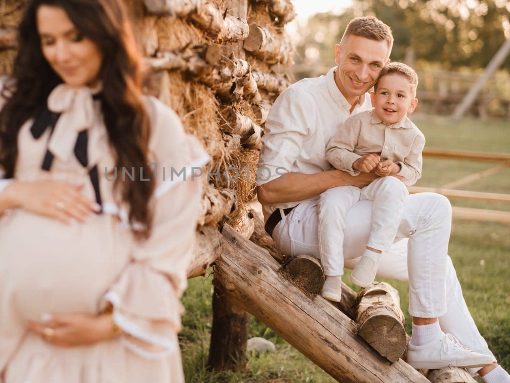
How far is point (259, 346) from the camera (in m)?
4.90
